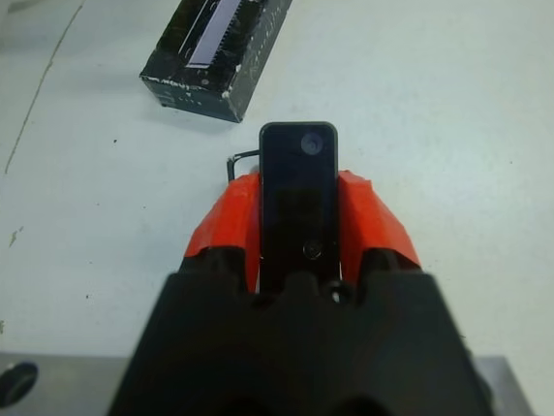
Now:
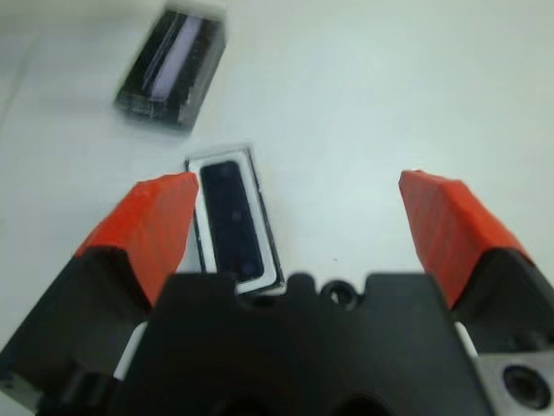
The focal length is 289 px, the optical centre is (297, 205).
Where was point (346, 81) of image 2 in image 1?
[484, 27]
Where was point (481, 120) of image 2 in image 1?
out of view
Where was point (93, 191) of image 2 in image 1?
[119, 196]
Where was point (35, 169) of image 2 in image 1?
[59, 164]
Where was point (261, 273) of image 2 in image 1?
hidden
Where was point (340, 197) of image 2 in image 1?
[470, 223]
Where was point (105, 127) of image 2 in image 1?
[138, 109]
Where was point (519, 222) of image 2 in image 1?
out of view
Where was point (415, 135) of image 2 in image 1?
out of view
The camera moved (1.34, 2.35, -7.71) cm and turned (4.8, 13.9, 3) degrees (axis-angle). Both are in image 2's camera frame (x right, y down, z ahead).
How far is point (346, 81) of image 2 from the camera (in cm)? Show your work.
Same point in image 1: (484, 27)
Lens distortion: small
With the camera's turn undone = (484, 27) rotated by (-4.8, -13.9, -3) degrees = (384, 69)
Parallax in x = 384 - 346 = 38 px
Pixels from centre = 384 - 297 = 87 px
Depth = (focal length * move right - pixels from centre * move ahead) / parallax = (289 * 1.34 - 87 * (-7.71)) / 38 = (387.26 - (-670.77)) / 38 = 1058.03 / 38 = 27.8 cm
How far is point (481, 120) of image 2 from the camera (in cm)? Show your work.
Same point in image 1: out of view, so can't triangulate
Depth by eye: about 27.5 cm
